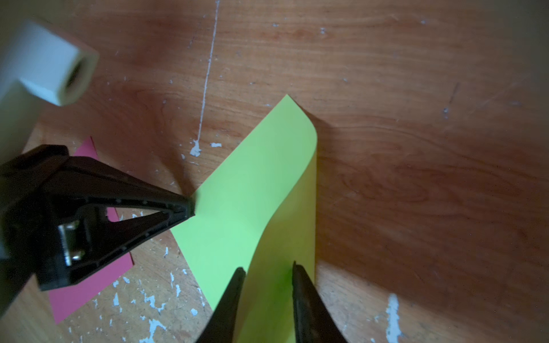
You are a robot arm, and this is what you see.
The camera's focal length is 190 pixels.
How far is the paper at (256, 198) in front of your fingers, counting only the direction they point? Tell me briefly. 5.5 centimetres forward.
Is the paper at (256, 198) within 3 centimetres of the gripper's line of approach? yep
